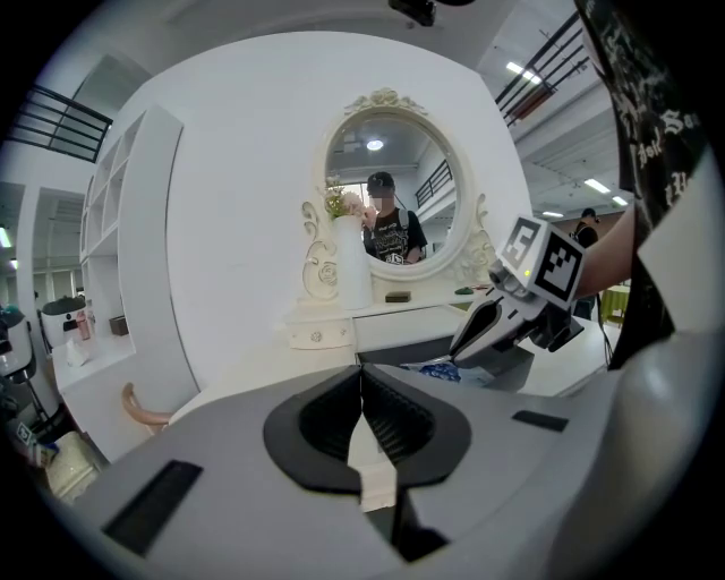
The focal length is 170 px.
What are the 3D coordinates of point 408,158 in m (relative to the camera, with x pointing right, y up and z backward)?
(0.164, 0.443, -0.499)

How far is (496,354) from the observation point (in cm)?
15.7

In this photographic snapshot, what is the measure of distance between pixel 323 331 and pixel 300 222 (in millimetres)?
331

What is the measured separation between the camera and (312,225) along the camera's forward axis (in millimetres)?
487

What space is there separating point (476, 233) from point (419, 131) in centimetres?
42.4

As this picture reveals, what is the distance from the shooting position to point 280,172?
0.470m

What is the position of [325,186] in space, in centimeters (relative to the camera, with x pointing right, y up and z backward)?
(-8.6, 24.1, -37.4)

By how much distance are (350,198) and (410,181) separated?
0.266m

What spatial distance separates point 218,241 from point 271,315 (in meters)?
0.344

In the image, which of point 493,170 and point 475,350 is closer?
point 475,350

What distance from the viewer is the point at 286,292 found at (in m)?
0.517

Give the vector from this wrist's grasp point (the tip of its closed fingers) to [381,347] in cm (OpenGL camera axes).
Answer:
(2.4, -4.5, -15.0)

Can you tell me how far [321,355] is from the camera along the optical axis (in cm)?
37.9

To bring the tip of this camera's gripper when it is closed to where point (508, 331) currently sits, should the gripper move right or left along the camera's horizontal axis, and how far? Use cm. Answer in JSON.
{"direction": "right", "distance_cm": 14.7}

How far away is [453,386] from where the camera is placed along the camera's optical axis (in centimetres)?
6.9

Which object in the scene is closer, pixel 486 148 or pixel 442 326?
pixel 442 326

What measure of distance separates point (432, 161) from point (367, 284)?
0.500m

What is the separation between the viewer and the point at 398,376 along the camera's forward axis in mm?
84

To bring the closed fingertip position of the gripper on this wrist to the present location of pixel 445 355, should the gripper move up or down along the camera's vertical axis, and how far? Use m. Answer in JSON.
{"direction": "down", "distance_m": 0.074}

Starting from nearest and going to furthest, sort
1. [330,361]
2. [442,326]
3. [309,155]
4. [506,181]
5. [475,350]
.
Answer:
[475,350] → [442,326] → [330,361] → [309,155] → [506,181]

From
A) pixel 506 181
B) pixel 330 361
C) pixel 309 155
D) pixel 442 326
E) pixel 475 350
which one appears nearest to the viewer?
pixel 475 350

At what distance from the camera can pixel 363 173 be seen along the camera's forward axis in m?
0.505

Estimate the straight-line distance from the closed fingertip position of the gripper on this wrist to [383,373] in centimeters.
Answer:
2.2

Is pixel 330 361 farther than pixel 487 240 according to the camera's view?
No

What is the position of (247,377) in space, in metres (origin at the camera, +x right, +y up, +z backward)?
(-0.238, -0.193, -0.292)

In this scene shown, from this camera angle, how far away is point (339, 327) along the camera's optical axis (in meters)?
0.397

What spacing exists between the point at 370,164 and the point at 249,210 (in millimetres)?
437
